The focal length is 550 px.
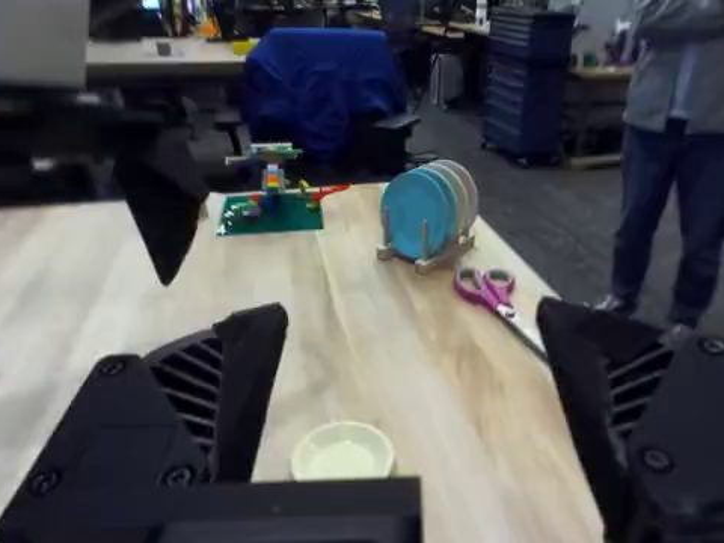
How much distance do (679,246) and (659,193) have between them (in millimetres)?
1120

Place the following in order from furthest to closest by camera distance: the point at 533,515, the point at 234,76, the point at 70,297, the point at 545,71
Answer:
1. the point at 545,71
2. the point at 234,76
3. the point at 70,297
4. the point at 533,515

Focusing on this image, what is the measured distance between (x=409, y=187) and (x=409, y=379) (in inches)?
11.35

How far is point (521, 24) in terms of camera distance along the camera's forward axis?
3.604 m

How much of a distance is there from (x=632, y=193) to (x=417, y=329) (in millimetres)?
1495

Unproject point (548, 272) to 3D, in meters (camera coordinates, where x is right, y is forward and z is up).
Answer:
(0.861, 2.487, -0.004)

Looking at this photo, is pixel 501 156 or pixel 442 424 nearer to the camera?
pixel 442 424

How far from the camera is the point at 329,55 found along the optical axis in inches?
82.34

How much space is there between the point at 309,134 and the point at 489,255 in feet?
4.784

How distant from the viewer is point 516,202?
129.08 inches

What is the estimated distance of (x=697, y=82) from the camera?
4.886 feet

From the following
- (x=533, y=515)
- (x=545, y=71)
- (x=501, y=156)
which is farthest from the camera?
(x=501, y=156)

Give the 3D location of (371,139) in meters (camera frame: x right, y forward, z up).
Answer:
(0.038, 2.021, 0.485)

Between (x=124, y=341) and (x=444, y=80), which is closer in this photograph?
(x=124, y=341)

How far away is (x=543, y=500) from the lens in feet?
1.314

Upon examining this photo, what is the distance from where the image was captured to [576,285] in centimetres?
236.5

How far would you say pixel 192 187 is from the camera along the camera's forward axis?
0.381 m

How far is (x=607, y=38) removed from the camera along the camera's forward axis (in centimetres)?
382.7

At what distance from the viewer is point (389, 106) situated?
6.744 feet

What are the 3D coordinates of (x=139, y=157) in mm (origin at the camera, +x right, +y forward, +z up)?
(-147, 379, 76)

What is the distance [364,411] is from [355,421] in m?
0.015

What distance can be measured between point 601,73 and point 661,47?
2494 mm

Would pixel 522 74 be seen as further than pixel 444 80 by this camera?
No
